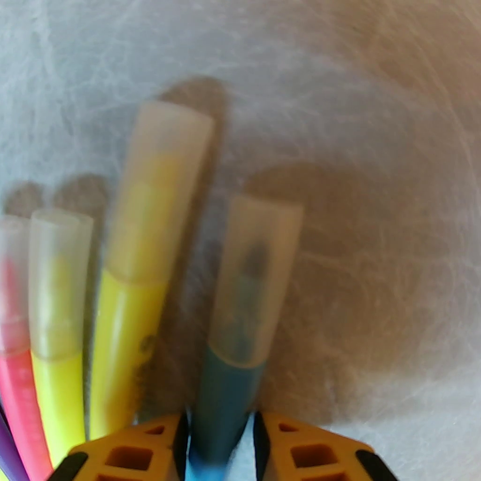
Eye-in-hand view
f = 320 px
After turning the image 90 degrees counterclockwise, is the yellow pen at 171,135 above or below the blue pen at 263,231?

below

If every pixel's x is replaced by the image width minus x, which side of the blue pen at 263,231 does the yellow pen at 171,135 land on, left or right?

right

